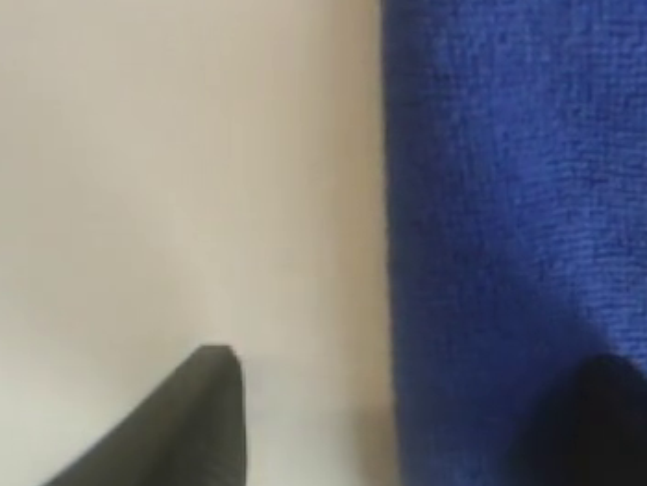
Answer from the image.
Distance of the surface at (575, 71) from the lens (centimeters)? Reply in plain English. Looking through the camera, the surface at (575, 71) is about 10.7 centimeters away.
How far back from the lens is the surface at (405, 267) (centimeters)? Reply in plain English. The surface at (405, 267) appears at a camera distance of 11.6 centimeters.
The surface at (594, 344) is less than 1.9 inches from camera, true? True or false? false
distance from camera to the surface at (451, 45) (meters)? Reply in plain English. Measured from the camera, the surface at (451, 45) is 0.106 meters away.
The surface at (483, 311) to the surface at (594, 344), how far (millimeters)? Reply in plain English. The distance separating the surface at (483, 311) and the surface at (594, 344) is roughly 15 millimeters.
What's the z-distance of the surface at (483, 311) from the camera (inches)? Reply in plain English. From the lens, the surface at (483, 311) is about 4.5 inches away.
